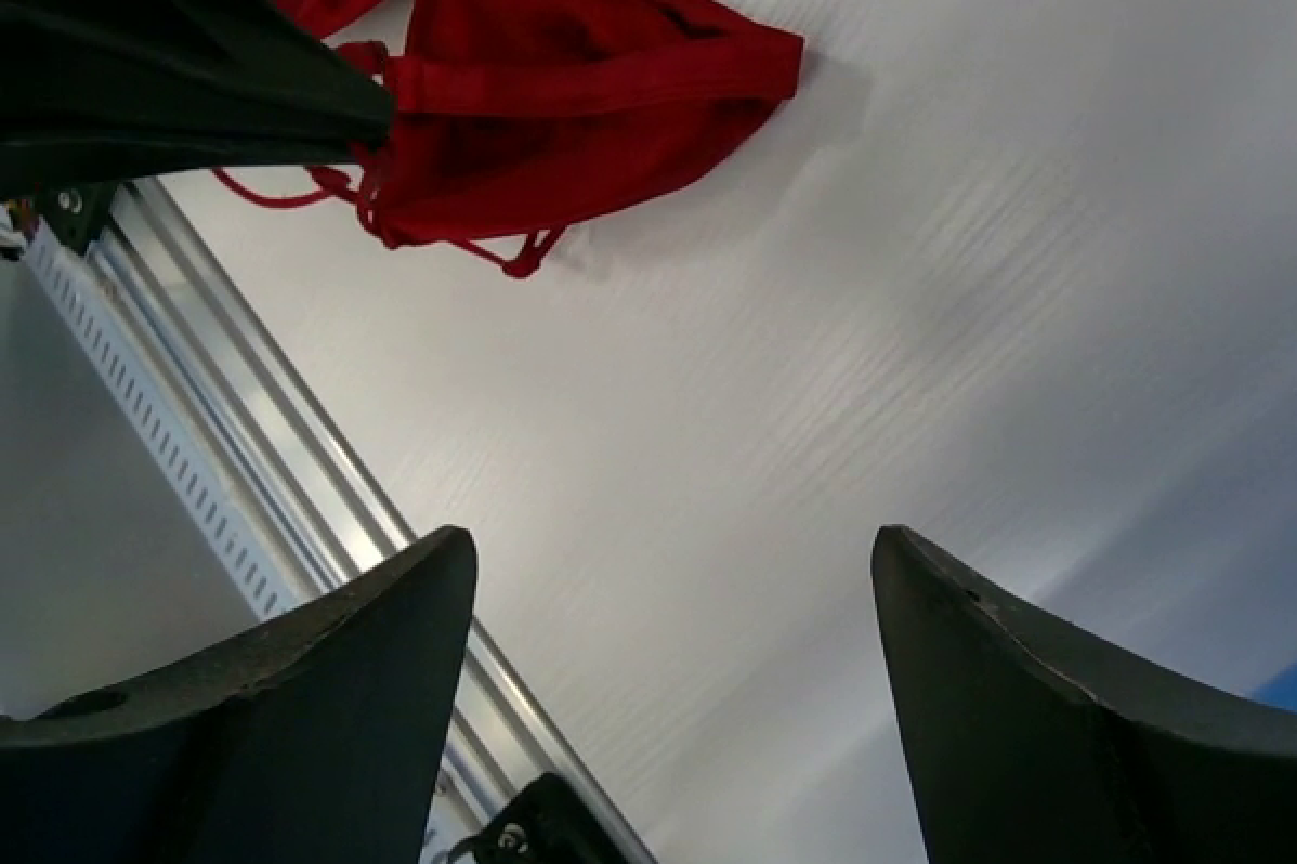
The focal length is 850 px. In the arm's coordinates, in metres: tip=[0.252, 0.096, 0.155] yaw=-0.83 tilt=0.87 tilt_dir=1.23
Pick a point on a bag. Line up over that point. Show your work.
Bag: at (566, 83)
Going straight down, the gripper lands at: (894, 441)
Offset right in the picture: about -0.107 m
Offset up in the picture: about 0.117 m
Picture right, in the arm's axes = (cos(yaw), sin(yaw)) = (cos(-0.83), sin(-0.83)) = (0.675, -0.738)
Picture up, in the arm's axes = (-sin(yaw), cos(yaw)) = (0.738, 0.675)
Move = offset right * picture right + offset up * picture up = -0.107 * (0.675, -0.738) + 0.117 * (0.738, 0.675) = (0.014, 0.158) m
New position = tip + move = (0.252, 0.096) + (0.014, 0.158) = (0.266, 0.254) m
Distance to move = sqrt(0.014^2 + 0.158^2) = 0.159 m
Lined up to begin with (within 0.02 m)? 0.159 >= 0.02, so no
